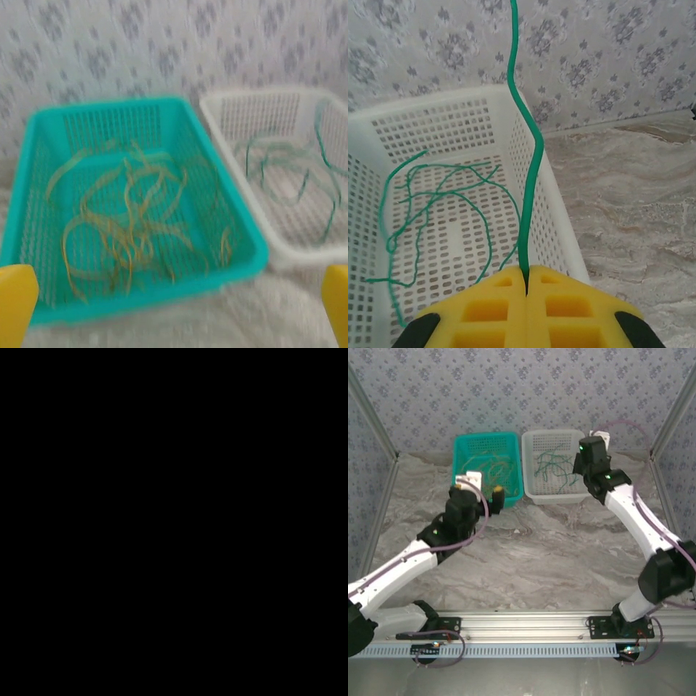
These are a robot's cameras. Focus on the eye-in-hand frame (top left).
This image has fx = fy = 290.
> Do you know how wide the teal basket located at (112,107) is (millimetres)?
263 millimetres
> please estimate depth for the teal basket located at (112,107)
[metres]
0.491 metres
